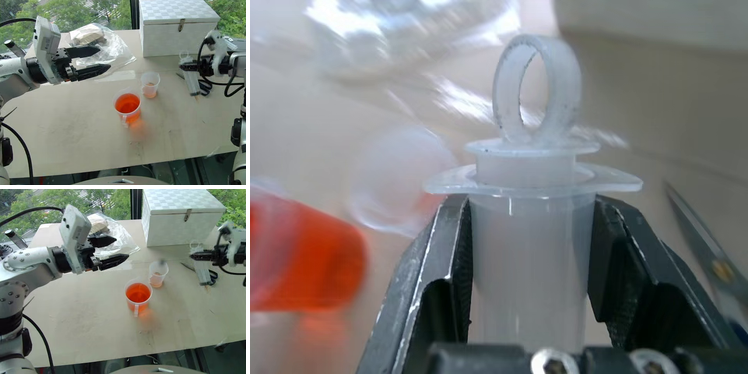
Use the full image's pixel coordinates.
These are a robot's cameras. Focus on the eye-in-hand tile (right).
How much distance separates the camera from the syringe at <531, 233>?
1: 0.16 meters 2: 0.07 meters
Answer:
2
Could you estimate how far pixel <468, 200> is from the camera?
1: 0.15 meters 2: 0.08 meters 3: 0.03 meters 4: 0.05 meters
Answer:
2
I'd like the distance from the camera to pixel <582, 190>.
1: 0.07 meters 2: 0.03 meters 3: 0.05 meters
Answer:
1
Along the viewing direction, how far away is pixel <578, 298>?
1: 0.16 meters 2: 0.08 meters 3: 0.04 meters
Answer:
2
